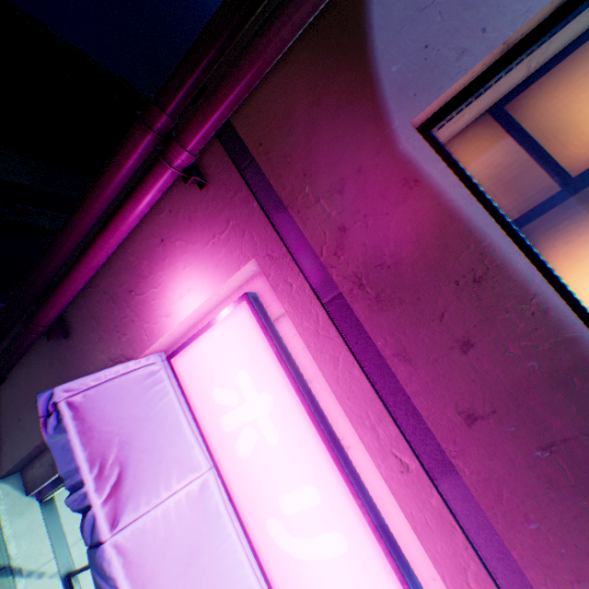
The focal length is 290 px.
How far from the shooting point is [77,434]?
2.43 metres

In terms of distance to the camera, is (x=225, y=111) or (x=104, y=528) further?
(x=104, y=528)

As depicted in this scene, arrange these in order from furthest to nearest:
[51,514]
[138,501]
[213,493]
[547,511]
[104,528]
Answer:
[51,514]
[213,493]
[138,501]
[104,528]
[547,511]

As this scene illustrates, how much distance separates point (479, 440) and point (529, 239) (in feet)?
4.57

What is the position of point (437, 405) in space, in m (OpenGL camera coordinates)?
(0.84, -0.65, -1.73)

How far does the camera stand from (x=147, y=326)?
112 inches

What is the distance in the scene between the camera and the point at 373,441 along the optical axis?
1894 mm

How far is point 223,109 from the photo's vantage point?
2.05m

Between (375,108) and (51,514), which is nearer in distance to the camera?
(375,108)

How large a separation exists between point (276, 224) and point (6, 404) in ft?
15.7

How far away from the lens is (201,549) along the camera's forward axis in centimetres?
252

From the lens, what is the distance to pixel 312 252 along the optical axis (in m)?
2.08

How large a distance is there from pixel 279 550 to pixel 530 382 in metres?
2.18

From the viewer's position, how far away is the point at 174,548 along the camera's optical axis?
244 centimetres

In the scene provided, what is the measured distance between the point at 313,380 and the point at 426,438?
1.09m

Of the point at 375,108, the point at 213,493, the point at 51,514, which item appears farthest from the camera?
the point at 51,514

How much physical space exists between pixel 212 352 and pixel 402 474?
1.70 meters

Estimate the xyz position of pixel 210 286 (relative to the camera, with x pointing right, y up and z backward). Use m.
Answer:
(-0.71, 0.07, -2.49)

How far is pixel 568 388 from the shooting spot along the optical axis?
1.47 meters

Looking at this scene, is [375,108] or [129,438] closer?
[375,108]

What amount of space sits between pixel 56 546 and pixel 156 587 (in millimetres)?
3538

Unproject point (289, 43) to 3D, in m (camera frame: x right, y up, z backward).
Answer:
(-0.03, 1.61, -1.90)

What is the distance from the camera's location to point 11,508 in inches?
167
